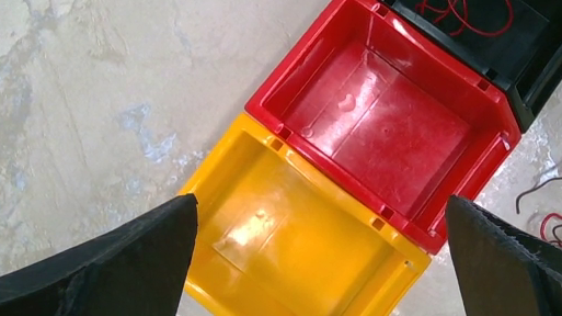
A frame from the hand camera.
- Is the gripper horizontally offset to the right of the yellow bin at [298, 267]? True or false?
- true
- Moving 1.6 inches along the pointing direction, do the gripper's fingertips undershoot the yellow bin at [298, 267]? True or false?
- true
